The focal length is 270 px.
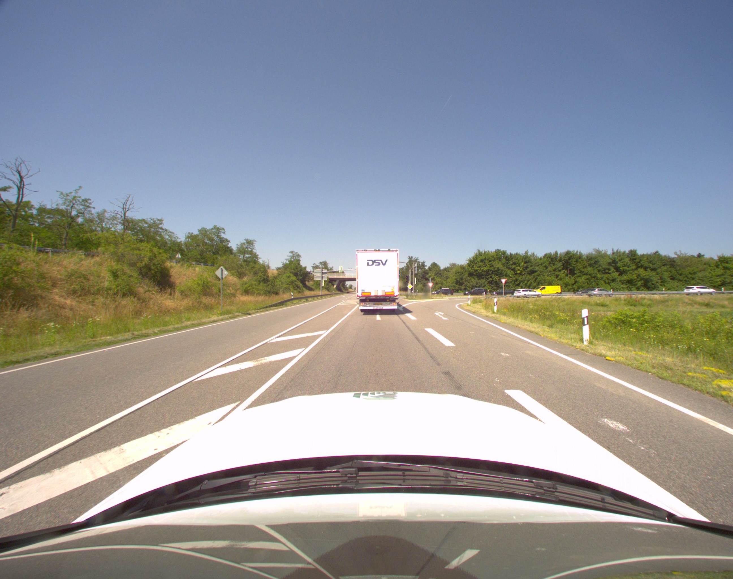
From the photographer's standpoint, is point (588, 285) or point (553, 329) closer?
point (553, 329)

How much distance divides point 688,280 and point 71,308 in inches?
3738

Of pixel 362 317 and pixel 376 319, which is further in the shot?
pixel 362 317

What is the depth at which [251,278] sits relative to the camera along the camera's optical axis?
1486 inches

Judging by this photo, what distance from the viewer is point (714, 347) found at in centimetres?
640

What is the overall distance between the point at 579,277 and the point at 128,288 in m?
75.3

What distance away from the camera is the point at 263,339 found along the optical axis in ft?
27.4

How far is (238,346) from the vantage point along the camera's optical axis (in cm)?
738

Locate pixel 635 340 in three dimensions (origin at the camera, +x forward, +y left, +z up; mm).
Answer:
(8189, -7865, -1556)

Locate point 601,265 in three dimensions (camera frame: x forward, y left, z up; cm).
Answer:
(6120, -5135, 489)

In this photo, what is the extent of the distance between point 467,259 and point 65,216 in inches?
2605

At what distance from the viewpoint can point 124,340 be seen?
342 inches

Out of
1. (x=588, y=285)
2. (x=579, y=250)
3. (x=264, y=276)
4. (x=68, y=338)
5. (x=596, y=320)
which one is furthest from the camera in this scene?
(x=579, y=250)

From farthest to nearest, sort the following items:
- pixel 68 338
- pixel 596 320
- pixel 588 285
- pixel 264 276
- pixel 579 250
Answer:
1. pixel 579 250
2. pixel 588 285
3. pixel 264 276
4. pixel 596 320
5. pixel 68 338

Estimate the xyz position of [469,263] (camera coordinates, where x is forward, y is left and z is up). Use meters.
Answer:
(64.04, -22.70, 5.63)

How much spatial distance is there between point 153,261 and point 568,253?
7572 cm

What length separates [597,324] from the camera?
11.0 metres

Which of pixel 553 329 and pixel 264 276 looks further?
pixel 264 276

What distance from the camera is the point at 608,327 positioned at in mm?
9965

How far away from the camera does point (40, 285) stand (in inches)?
462

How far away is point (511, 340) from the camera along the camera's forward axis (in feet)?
26.0

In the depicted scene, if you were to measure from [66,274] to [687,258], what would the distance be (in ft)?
341

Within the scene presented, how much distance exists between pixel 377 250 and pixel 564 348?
11.1m
